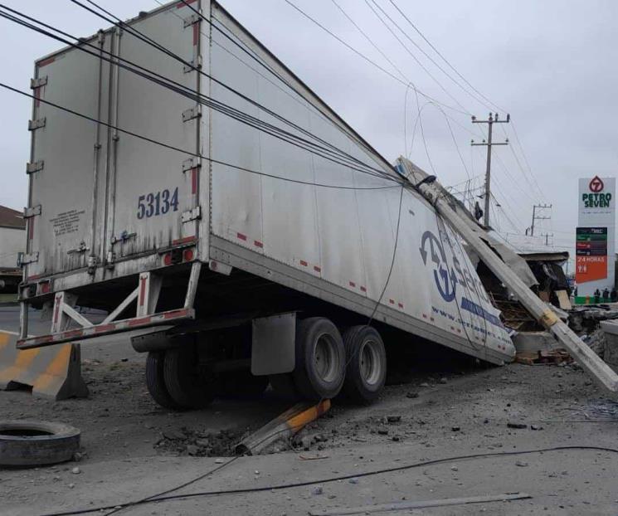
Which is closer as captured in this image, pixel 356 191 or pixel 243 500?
pixel 243 500

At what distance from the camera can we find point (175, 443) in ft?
23.5

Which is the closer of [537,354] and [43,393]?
[43,393]

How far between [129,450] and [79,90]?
158 inches

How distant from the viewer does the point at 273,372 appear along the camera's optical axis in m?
7.68

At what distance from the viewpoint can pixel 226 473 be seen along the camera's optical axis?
5.79 meters

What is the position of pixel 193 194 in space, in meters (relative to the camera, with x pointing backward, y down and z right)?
(-6.23, -0.61, -1.11)

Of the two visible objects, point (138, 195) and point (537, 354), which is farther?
point (537, 354)

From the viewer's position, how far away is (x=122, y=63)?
23.1ft

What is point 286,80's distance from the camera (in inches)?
315

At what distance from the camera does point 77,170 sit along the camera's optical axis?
7.25 meters

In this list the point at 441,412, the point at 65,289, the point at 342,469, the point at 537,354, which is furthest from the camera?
the point at 537,354

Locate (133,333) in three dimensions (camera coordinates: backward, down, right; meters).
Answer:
(-6.95, 0.80, -1.88)

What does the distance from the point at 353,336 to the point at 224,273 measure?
3078mm

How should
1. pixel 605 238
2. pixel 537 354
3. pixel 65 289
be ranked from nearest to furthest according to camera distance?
pixel 65 289 < pixel 537 354 < pixel 605 238

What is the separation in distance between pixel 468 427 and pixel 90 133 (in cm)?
544

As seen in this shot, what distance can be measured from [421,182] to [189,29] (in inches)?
249

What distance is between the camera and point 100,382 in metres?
11.1

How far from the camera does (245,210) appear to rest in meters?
6.77

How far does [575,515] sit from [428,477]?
50.5 inches

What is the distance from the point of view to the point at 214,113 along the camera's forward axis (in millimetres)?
6504

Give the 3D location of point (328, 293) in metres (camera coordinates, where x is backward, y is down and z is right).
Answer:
(-8.11, 0.44, 0.25)

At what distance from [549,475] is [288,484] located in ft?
7.25
